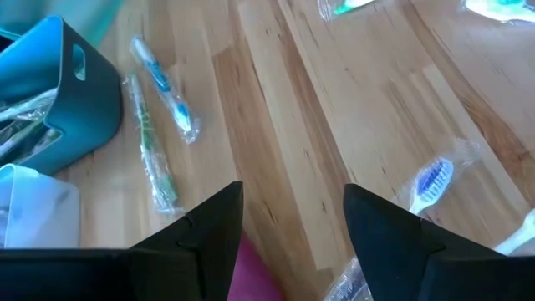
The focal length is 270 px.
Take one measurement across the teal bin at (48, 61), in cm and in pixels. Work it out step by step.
True span: about 16.8 cm
Edge pixels: (61, 17), (61, 168)
Span in the image = 168 - 17 = 151 px
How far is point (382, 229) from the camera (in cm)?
7.6
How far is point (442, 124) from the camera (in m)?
0.184
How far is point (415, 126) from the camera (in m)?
0.191
